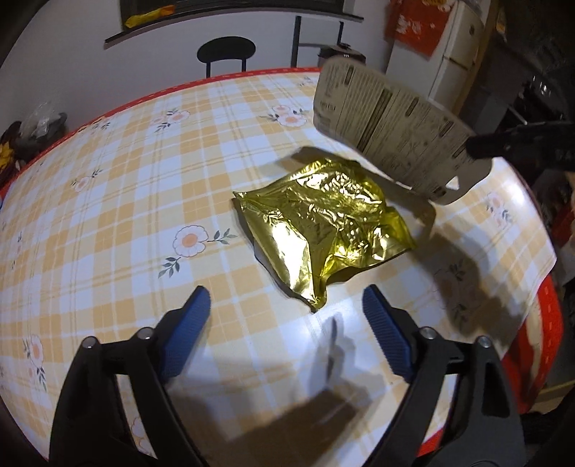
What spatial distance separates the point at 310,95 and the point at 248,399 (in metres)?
0.409

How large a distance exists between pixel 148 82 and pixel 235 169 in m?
1.116

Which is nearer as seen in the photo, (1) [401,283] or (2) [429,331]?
(2) [429,331]

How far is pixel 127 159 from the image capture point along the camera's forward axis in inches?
8.79

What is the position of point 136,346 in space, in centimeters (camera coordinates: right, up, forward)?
(-5.5, -4.2, 5.9)

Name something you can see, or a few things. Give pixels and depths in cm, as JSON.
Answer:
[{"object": "crumpled gold foil bag", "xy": [323, 226], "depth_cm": 15.7}]

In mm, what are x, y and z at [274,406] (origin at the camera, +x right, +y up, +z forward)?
(-9, -112, 108)

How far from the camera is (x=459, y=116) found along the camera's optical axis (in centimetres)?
132.2

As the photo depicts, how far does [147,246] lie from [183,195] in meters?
0.060

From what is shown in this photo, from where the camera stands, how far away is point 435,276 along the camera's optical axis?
0.164m

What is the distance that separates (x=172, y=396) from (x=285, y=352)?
0.087 metres

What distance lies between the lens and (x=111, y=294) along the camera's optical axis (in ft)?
0.446

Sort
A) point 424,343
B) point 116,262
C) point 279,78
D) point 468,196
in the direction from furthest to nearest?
point 279,78 > point 468,196 > point 116,262 > point 424,343

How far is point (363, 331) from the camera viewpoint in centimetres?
13.9

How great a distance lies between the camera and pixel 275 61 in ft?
3.511

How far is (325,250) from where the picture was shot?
0.148 m

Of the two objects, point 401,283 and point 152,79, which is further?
point 152,79

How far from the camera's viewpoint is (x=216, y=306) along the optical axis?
143 mm
